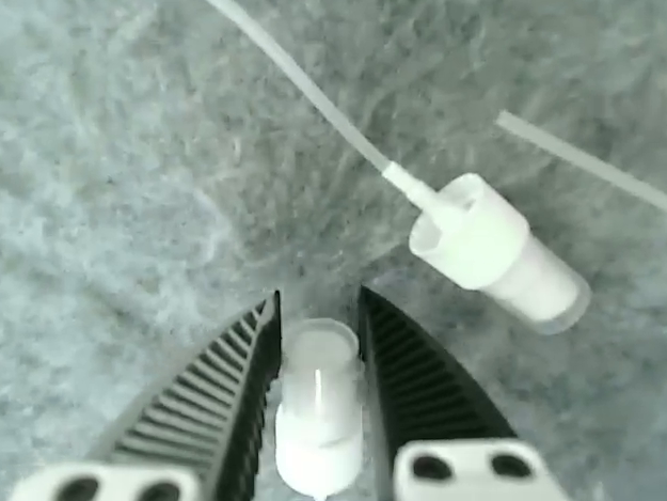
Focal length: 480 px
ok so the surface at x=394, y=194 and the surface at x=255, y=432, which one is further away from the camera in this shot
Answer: the surface at x=394, y=194
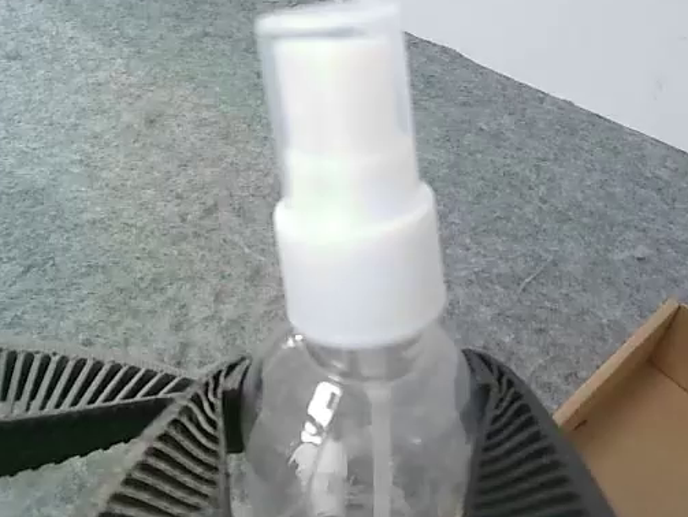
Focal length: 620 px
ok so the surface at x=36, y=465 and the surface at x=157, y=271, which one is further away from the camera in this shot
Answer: the surface at x=157, y=271
